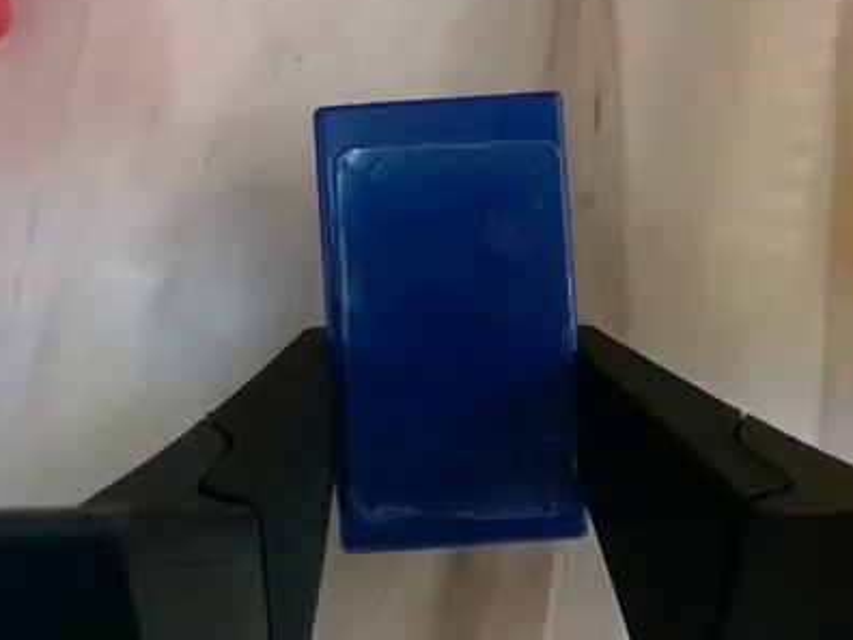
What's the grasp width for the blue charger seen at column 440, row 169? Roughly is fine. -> The blue charger seen at column 440, row 169: about 3 cm.
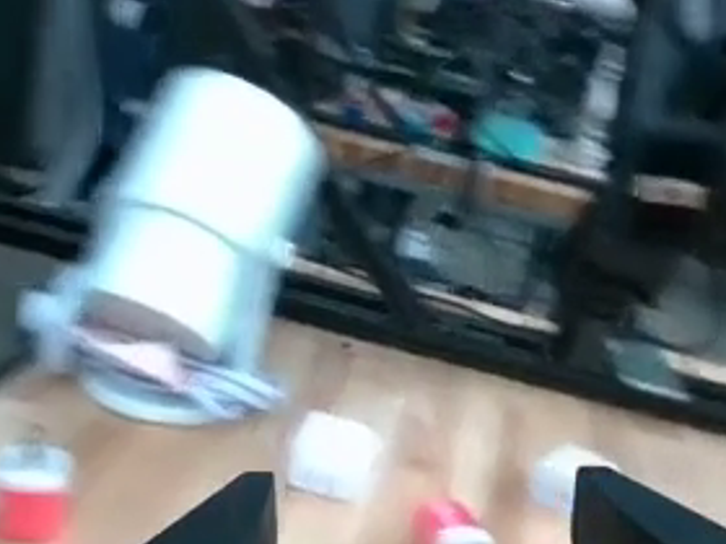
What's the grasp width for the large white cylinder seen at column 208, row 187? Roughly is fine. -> The large white cylinder seen at column 208, row 187: about 11 cm.
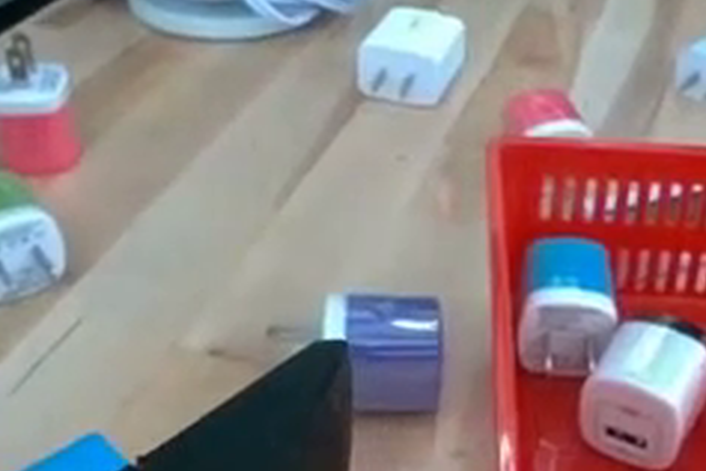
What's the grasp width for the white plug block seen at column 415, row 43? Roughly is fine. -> The white plug block seen at column 415, row 43: about 4 cm.
